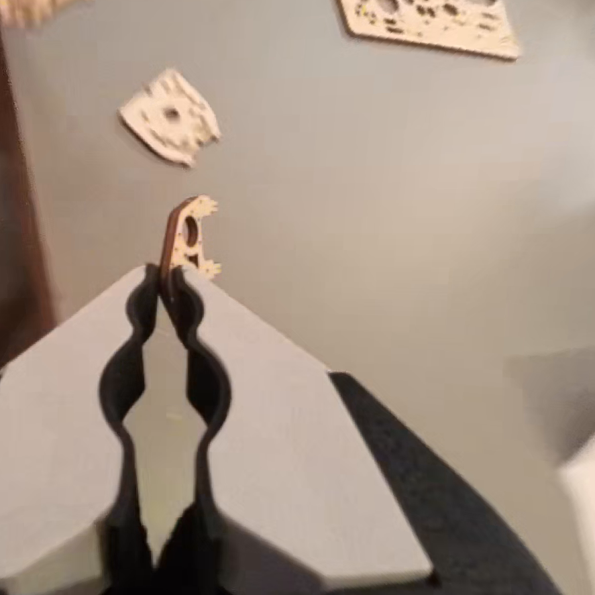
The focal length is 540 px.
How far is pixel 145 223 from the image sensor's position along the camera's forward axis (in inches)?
9.56

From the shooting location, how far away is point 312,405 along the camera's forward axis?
0.091 m

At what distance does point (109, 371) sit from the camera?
9.0 centimetres

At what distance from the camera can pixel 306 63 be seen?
1.110ft

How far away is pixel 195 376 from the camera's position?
0.104 meters

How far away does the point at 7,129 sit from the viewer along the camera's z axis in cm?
22.9

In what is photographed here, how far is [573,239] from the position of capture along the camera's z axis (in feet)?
1.442

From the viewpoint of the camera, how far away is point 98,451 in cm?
7.4
